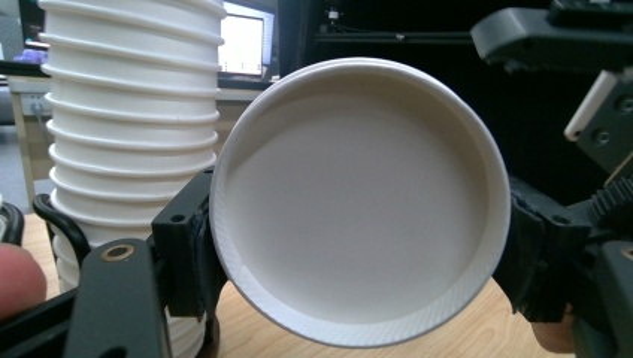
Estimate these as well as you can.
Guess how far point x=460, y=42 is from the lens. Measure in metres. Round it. 1.13
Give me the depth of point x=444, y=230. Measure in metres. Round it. 0.08
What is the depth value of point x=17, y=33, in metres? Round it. 1.43
